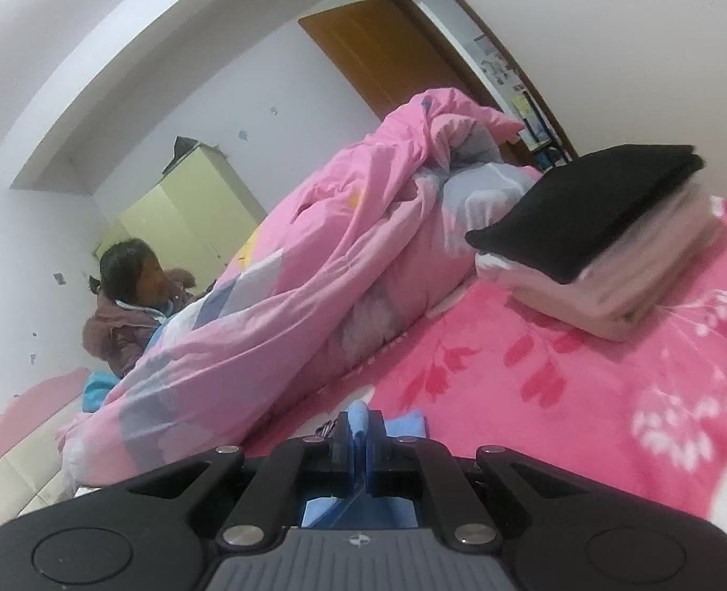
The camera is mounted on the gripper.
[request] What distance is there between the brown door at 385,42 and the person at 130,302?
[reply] 2.18 metres
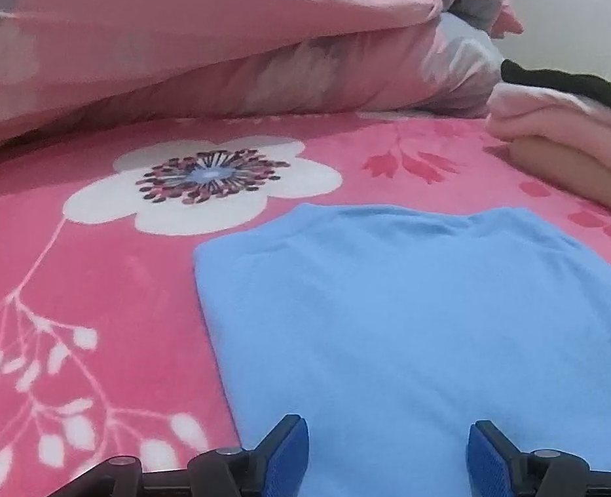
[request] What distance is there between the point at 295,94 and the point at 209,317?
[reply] 0.47 metres
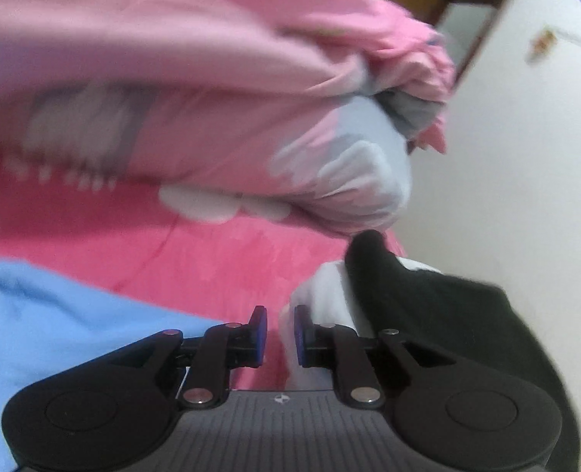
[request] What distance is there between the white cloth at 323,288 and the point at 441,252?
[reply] 1.23 metres
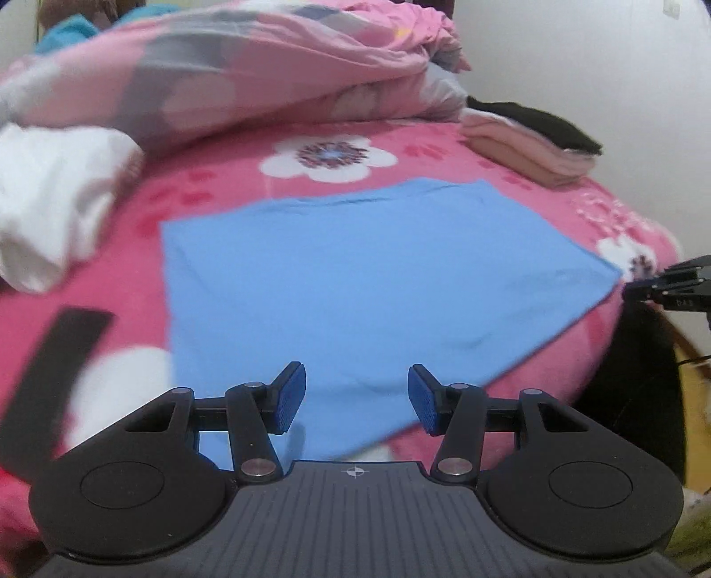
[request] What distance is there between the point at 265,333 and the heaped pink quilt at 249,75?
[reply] 0.44 metres
